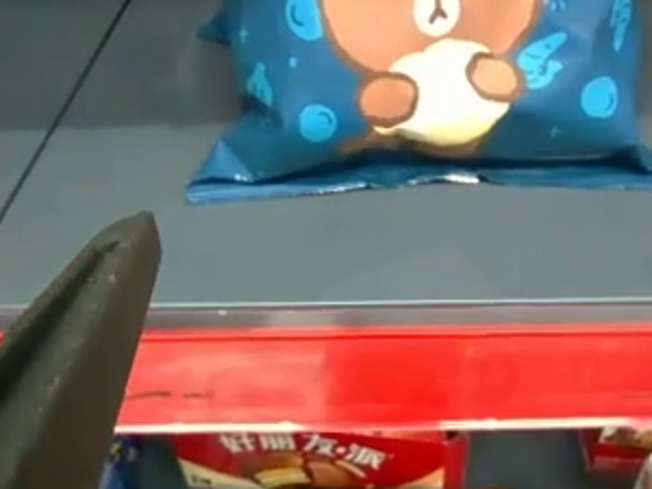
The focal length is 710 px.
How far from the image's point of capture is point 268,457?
59.9 centimetres

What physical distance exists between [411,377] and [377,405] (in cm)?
1.7

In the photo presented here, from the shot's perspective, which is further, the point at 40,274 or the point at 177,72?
the point at 177,72

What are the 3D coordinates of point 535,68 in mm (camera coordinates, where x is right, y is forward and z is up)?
(82, 273, 68)

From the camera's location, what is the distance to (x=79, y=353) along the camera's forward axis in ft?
0.30

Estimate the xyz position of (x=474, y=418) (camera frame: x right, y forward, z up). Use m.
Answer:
(0.056, 0.263, -0.065)

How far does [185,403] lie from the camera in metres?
0.27

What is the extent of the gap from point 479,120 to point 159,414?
0.545 feet

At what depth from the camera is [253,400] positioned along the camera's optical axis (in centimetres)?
26.8

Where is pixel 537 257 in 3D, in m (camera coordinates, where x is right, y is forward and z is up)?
(0.083, 0.274, -0.005)

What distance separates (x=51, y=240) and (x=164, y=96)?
4.42 inches

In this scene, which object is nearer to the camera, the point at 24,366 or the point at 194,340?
the point at 24,366

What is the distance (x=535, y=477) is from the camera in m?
0.61

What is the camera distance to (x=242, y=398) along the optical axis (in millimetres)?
268

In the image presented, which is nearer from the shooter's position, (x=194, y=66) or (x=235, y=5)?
(x=235, y=5)

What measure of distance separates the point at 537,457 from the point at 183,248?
45.3 centimetres

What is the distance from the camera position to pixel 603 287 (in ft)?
0.85

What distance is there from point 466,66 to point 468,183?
5.8 cm

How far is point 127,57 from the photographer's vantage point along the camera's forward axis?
1.373 feet

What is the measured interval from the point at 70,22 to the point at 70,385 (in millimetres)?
415

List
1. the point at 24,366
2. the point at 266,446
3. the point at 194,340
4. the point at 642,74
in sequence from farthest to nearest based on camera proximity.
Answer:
1. the point at 266,446
2. the point at 642,74
3. the point at 194,340
4. the point at 24,366

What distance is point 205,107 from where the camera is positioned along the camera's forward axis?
14.74 inches

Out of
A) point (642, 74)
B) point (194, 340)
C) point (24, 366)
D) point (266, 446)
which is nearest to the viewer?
point (24, 366)
